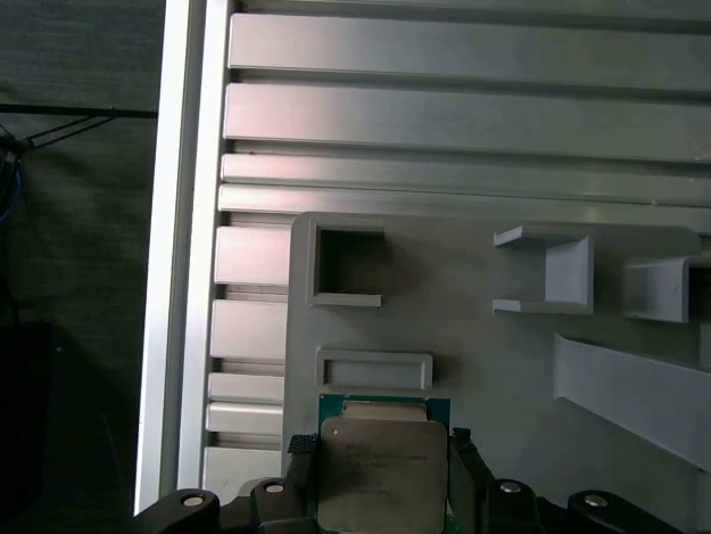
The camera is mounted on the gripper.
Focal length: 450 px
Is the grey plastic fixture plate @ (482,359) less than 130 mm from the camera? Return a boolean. False
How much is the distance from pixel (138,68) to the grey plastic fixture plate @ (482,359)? 123.2 cm or so.
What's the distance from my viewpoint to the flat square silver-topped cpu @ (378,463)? The flat square silver-topped cpu @ (378,463) sits about 14.4 cm away.
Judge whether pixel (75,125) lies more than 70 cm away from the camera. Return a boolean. True
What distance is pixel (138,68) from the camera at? It's roughly 114.5 cm from the lens.
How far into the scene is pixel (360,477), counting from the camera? Somewhere near 14.3 cm.
